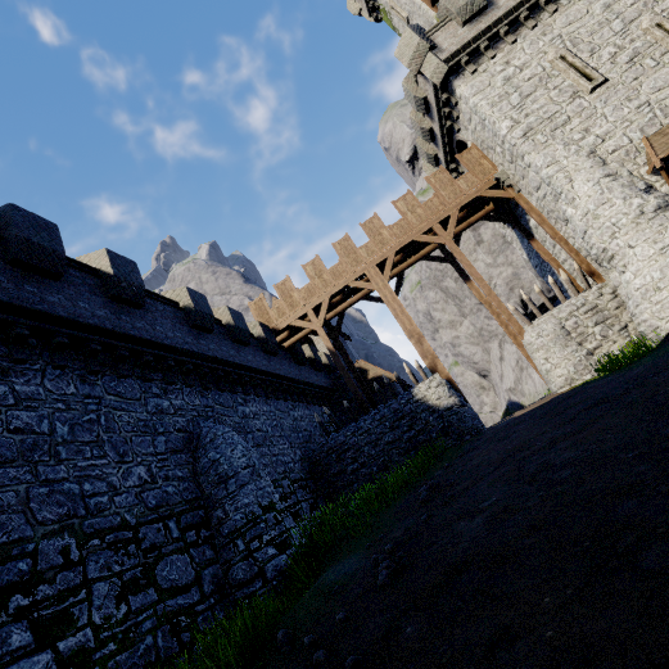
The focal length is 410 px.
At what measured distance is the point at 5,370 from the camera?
8.65m

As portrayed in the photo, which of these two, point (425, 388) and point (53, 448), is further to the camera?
point (425, 388)

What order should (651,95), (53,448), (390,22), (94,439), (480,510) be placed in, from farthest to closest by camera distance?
(390,22) > (651,95) > (94,439) > (53,448) > (480,510)

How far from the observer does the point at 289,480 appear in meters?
17.3

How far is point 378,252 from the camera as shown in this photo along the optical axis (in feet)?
71.8

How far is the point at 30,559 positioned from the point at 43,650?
142cm

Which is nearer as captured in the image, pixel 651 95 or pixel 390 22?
pixel 651 95

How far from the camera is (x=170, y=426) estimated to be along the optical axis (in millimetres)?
12483

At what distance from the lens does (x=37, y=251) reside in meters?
10.1

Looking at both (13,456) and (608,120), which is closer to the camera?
(13,456)

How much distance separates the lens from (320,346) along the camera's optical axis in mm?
33821

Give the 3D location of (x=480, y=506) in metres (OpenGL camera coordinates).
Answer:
(2.49, -2.94, -7.39)

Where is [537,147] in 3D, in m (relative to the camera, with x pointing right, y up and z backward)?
(8.35, 7.79, -17.13)

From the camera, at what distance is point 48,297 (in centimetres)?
1019

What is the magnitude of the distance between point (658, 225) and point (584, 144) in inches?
172

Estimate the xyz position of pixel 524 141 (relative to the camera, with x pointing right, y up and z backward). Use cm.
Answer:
(796, 815, -1741)

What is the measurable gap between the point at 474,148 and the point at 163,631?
2296 centimetres

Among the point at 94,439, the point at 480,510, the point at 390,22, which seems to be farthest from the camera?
the point at 390,22

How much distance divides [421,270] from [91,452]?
56.9 m

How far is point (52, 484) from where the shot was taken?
27.0ft

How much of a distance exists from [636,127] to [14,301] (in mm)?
21471

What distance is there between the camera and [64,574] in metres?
7.58

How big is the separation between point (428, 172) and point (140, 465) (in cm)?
2676
